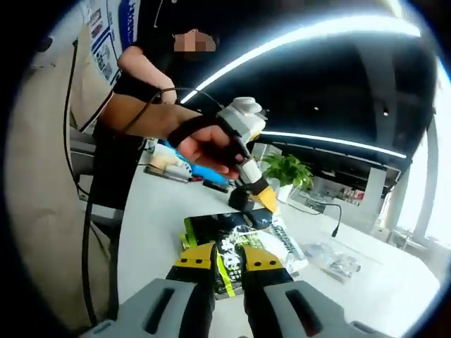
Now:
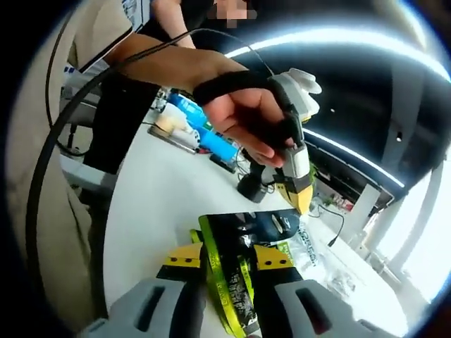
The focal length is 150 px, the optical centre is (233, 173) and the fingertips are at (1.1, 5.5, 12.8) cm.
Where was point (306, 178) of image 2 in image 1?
[262, 181]
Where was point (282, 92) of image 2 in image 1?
[226, 123]
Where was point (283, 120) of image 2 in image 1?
[230, 143]
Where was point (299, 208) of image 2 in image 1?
[266, 206]
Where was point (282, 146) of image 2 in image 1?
[234, 162]
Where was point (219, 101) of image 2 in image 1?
[185, 142]
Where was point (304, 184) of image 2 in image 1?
[261, 186]
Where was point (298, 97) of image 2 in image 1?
[239, 122]
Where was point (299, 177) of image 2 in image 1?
[254, 181]
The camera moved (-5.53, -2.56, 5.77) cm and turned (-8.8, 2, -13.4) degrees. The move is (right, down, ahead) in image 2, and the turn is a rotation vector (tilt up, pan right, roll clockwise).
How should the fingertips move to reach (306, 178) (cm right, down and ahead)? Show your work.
In image 1: (262, 181)
Lens distortion: too large to triangulate
Estimated depth ≈ 15.8 cm
Right of the camera ≈ 8.4 cm
Down from the camera ≈ 0.6 cm
Offset = (right, down, depth) − fingertips = (8.4, 0.6, 15.8) − (1.1, 5.5, 12.8) = (7.3, -4.9, 3.0) cm
Between the fingers? no
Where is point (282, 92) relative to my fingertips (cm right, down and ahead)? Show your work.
In image 1: (226, 123)
Lens distortion: too large to triangulate
Estimated depth ≈ 14.6 cm
Right of the camera ≈ 5.6 cm
Down from the camera ≈ -9.2 cm
Offset = (right, down, depth) − fingertips = (5.6, -9.2, 14.6) − (1.1, 5.5, 12.8) = (4.5, -14.7, 1.8) cm
Between the fingers? no
